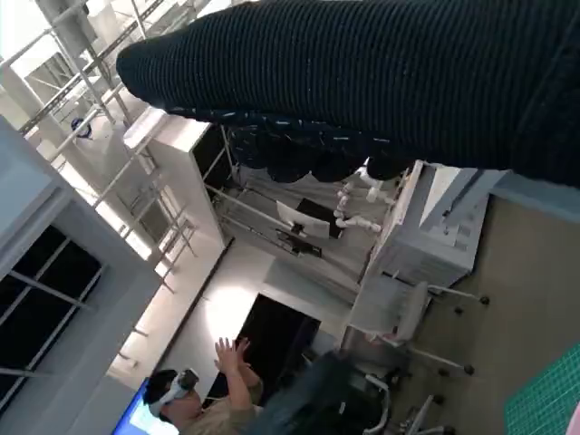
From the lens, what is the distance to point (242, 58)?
7.6 cm

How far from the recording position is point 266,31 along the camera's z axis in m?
0.074

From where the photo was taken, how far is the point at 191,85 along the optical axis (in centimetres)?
8.3

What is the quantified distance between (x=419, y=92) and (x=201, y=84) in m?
0.047

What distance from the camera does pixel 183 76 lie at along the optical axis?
82mm

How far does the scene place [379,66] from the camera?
0.067m

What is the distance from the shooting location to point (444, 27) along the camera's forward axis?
0.062m

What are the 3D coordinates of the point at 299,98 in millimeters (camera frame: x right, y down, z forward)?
(2, -24, 75)

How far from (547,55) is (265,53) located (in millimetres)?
49

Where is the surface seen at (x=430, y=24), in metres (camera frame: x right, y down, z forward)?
(0.024, -0.033, 0.063)

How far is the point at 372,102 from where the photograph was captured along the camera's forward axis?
70 mm

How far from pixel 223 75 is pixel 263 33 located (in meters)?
0.012

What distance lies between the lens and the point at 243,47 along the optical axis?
7.6 cm

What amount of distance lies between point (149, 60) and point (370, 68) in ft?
0.173

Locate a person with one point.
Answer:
(237,390)
